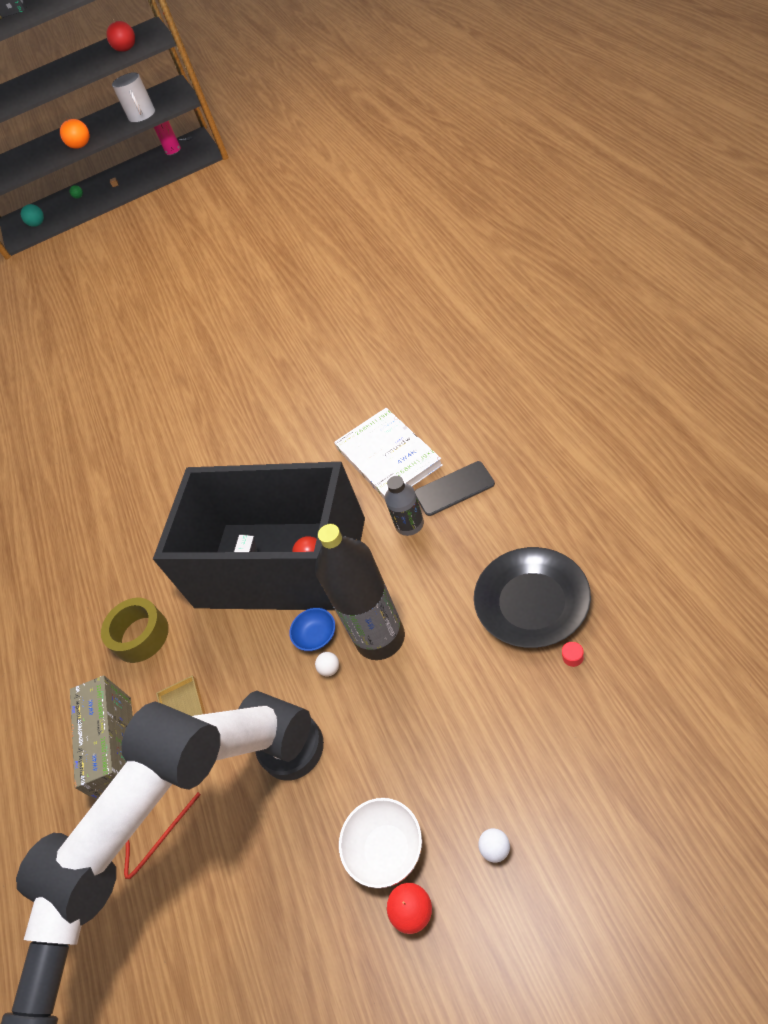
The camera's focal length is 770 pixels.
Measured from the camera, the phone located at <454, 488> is five feet away.
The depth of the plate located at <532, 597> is four feet.
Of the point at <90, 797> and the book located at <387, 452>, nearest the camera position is the point at <90, 797>.
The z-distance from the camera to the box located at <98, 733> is four feet.
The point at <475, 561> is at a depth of four feet.
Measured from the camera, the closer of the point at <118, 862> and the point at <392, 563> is the point at <118, 862>.
